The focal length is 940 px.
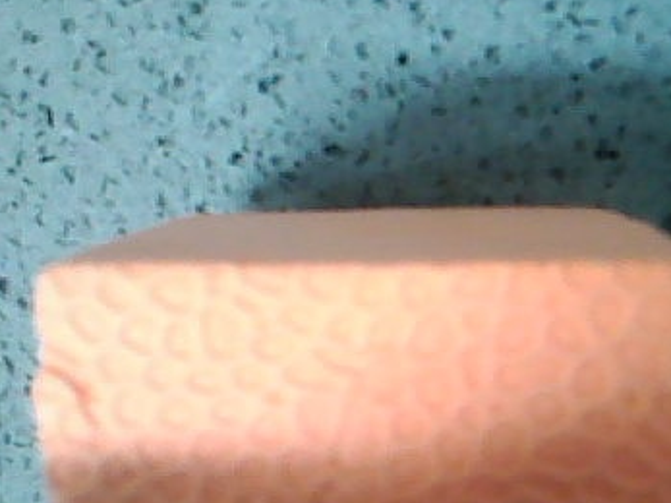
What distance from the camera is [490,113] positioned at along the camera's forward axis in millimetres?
125

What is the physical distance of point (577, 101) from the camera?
4.82 inches

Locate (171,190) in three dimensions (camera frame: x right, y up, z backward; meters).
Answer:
(-0.023, 0.009, -0.138)

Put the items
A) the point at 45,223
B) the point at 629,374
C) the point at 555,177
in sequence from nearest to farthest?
the point at 629,374 → the point at 555,177 → the point at 45,223

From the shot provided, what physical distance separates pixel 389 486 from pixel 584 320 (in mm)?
22

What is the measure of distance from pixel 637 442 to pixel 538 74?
2.31 inches

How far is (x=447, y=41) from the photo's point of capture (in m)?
0.126

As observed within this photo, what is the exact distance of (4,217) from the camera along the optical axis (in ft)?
0.478

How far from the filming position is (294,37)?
0.131 meters

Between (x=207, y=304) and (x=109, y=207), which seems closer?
(x=207, y=304)

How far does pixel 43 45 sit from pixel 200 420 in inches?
3.12

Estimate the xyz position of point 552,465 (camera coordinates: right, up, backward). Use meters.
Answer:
(0.019, -0.019, -0.081)

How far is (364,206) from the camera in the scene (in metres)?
0.131

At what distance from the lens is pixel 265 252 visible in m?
0.087

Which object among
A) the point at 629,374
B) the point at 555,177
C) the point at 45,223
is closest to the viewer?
the point at 629,374

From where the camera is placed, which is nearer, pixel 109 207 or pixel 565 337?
pixel 565 337

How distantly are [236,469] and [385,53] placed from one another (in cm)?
6.6

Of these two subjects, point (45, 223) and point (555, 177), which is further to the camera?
point (45, 223)

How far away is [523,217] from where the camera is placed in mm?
114

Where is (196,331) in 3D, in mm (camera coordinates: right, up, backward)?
(-12, -7, -82)

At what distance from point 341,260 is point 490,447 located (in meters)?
0.021

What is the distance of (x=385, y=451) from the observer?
82 millimetres

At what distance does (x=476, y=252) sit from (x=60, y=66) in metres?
0.081
